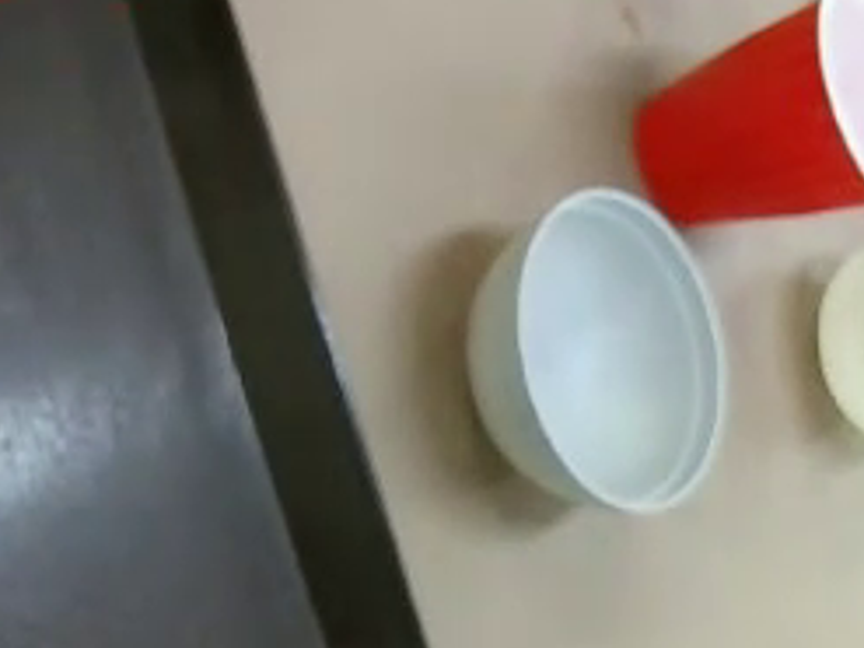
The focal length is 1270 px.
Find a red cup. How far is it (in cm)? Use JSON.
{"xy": [813, 113], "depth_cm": 44.9}
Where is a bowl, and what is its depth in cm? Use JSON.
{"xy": [596, 341], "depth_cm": 47.3}
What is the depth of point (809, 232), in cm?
63.0
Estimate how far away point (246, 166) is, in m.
0.371
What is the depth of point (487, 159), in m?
0.473
